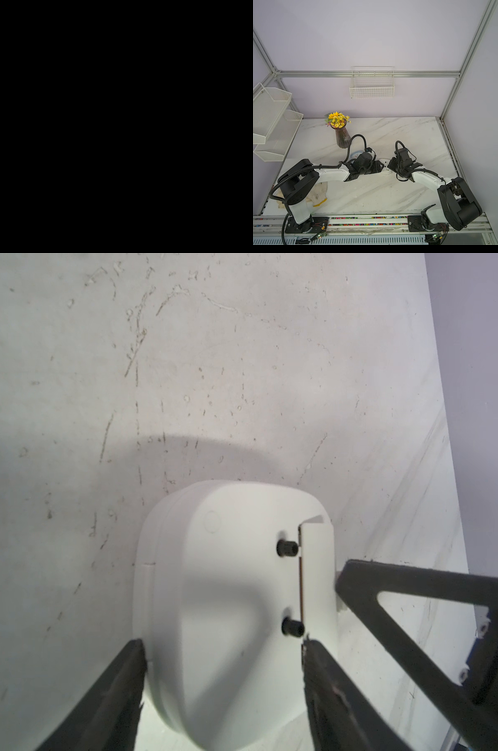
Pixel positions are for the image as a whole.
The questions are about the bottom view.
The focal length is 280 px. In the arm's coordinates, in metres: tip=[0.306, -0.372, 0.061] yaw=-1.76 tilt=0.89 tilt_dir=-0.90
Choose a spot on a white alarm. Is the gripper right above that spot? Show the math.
White alarm: pixel (224, 598)
Going straight down, the gripper lands at: (228, 656)
Error right in the image: about -0.001 m
Error up in the image: about 0.018 m
Image right, in the arm's axes = (cos(yaw), sin(yaw)) = (cos(-1.76), sin(-1.76)) = (-0.188, -0.982)
Image up, in the arm's axes = (-sin(yaw), cos(yaw)) = (0.982, -0.188)
Move = error right * image right + error up * image up = -0.001 * (-0.188, -0.982) + 0.018 * (0.982, -0.188) = (0.018, -0.002) m
Goal = tip + move = (0.306, -0.372) + (0.018, -0.002) = (0.324, -0.374) m
Distance to move = sqrt(0.018^2 + (-0.002)^2) = 0.018 m
Lined up (within 0.02 m)? 0.018 < 0.02, so yes
